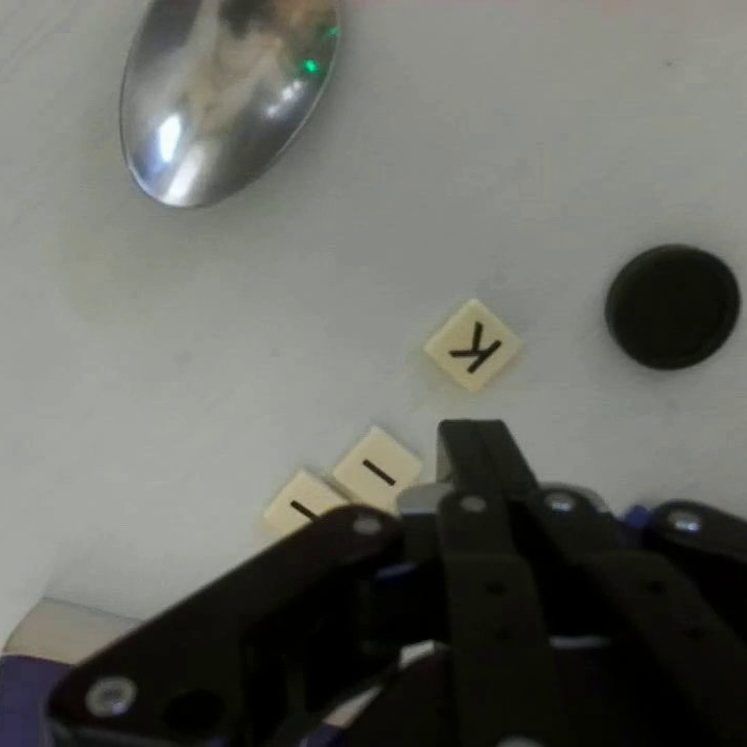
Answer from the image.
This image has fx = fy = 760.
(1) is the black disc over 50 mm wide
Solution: No.
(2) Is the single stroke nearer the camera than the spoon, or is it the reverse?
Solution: Should be the spoon.
